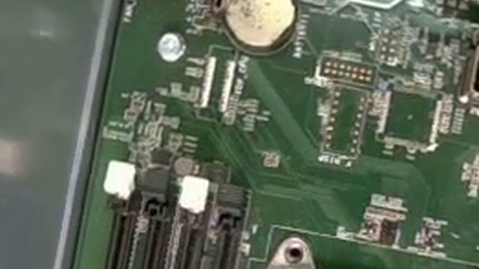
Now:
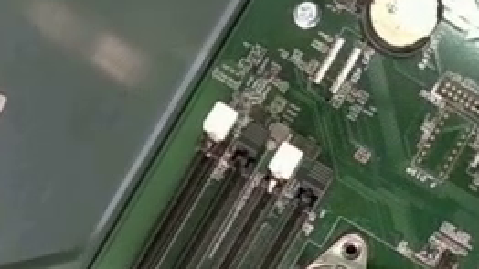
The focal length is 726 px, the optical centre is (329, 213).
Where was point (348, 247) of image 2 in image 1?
[291, 252]
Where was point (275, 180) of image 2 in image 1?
[193, 215]
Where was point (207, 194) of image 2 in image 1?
[139, 250]
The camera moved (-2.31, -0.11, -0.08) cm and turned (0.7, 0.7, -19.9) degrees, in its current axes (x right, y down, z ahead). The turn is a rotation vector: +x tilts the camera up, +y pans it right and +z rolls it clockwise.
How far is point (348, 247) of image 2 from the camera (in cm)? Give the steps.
In image 1: (291, 252)
Lens distortion: small
Corrected for the turn = (291, 252) rotated by (-0.7, -0.7, 19.9) degrees = (270, 244)
Shift in x = 270 - 348 = -78 px
Pixels from centre = 270 - 329 = -59 px
Depth = (focal length × move right - pixels from centre × move ahead) / shift = (726 × (-2.31) - (-59) × (-0.08)) / (-78) = (-1677.06 - 4.72) / (-78) = -1681.78 / (-78) = 21.6 cm
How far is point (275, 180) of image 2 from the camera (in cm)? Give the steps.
In image 1: (193, 215)
Lens distortion: small
Corrected for the turn = (193, 215) rotated by (-0.7, -0.7, 19.9) degrees = (190, 176)
Shift in x = 190 - 275 = -85 px
Pixels from centre = 190 - 329 = -139 px
Depth = (focal length × move right - pixels from centre × move ahead) / shift = (726 × (-2.31) - (-139) × (-0.08)) / (-85) = (-1677.06 - 11.12) / (-85) = -1688.18 / (-85) = 19.9 cm
